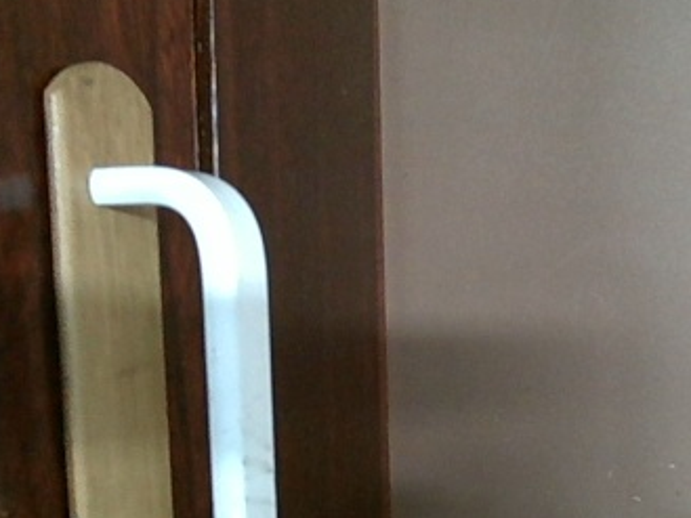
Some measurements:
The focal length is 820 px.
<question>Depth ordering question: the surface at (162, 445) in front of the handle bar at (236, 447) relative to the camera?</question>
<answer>no</answer>
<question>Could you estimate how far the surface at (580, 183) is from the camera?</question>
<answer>10.9 inches</answer>
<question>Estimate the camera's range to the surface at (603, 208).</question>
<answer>10.7 inches</answer>
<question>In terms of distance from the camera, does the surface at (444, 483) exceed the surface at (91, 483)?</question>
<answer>yes</answer>
